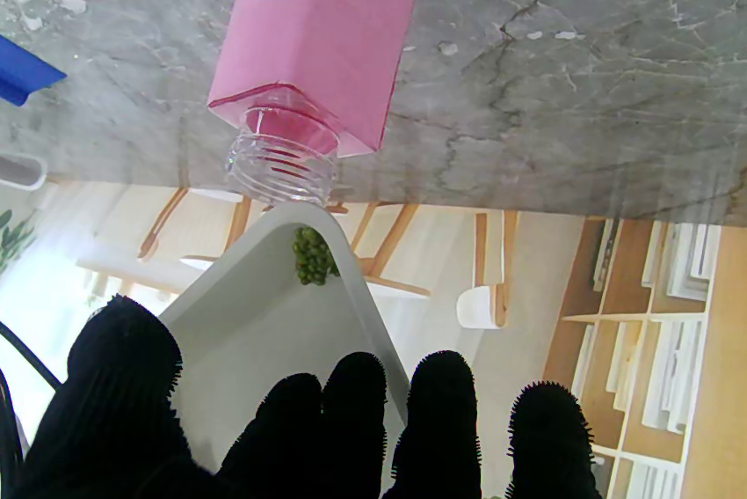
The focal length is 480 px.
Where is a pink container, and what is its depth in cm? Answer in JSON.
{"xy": [308, 66], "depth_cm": 17.7}
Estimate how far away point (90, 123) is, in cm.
59.5
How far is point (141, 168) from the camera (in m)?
0.750
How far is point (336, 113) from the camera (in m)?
0.190
